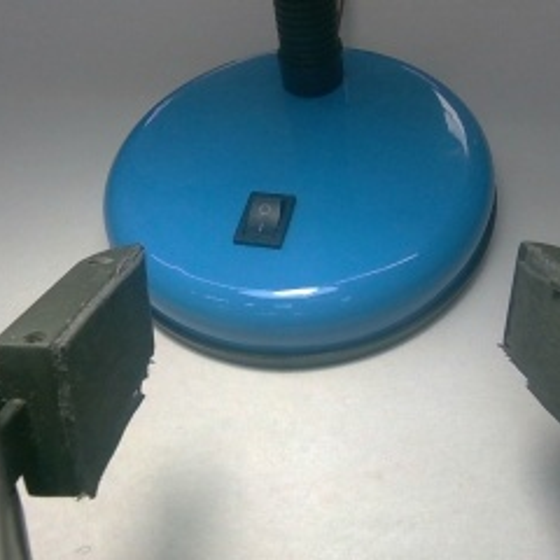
Relative to the camera, the black rocker switch sits at a depth of 15.8 centimeters.
The physical width of the black rocker switch comes out to 1.4 centimeters.
